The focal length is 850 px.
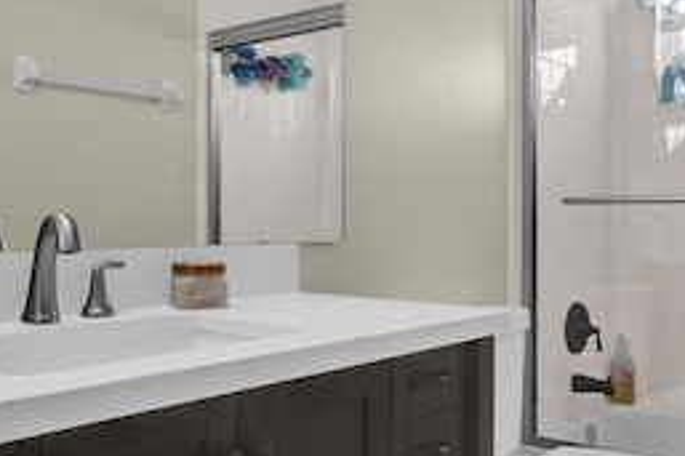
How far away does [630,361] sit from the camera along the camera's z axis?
9.19ft

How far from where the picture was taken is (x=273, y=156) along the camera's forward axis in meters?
1.83

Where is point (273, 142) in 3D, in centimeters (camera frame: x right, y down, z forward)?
(-15, -18, 183)

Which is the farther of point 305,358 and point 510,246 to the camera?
point 510,246

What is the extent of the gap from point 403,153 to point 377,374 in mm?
1037

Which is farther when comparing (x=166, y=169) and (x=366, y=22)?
(x=366, y=22)

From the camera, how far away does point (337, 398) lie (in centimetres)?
116

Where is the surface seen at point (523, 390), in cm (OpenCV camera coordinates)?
(55, 49, 258)

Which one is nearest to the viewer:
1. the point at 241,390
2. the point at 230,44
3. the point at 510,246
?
the point at 241,390

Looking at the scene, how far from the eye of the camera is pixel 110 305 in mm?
1441

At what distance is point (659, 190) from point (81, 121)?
83.3 inches

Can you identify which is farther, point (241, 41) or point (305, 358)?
point (241, 41)

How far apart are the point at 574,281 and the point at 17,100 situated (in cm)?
194

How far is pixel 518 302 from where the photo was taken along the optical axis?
259 cm

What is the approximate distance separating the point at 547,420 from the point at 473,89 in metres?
1.05

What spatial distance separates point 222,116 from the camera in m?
1.70

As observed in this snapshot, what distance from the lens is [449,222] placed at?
234cm

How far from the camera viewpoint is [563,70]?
2.74 meters

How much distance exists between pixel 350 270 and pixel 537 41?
1.10 meters

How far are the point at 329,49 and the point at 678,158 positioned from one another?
150cm

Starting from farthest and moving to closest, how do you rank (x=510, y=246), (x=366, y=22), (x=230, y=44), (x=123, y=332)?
(x=510, y=246), (x=366, y=22), (x=230, y=44), (x=123, y=332)

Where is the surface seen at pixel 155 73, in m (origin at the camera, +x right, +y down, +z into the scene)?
(-0.35, -0.29, 1.57)

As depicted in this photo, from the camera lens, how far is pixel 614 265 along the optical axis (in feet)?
9.54
